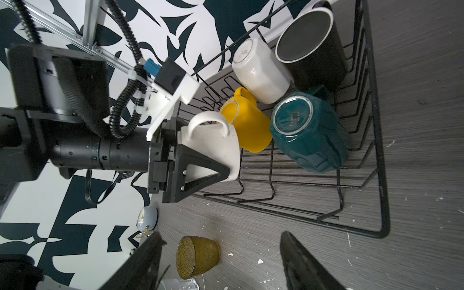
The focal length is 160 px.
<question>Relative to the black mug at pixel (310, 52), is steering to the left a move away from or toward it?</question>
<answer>Away from</answer>
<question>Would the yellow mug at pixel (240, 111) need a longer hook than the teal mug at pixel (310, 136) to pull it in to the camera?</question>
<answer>Yes</answer>
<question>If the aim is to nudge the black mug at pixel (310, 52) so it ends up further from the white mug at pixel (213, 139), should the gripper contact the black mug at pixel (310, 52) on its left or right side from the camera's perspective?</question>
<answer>Left</answer>
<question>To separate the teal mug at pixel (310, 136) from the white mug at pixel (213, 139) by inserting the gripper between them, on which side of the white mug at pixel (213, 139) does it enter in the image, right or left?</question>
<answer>Right</answer>
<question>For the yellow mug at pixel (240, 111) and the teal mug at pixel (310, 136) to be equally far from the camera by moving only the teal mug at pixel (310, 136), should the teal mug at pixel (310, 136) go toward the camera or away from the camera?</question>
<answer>Away from the camera</answer>
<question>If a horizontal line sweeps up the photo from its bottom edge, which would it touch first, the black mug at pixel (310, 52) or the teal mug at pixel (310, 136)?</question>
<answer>The teal mug</answer>
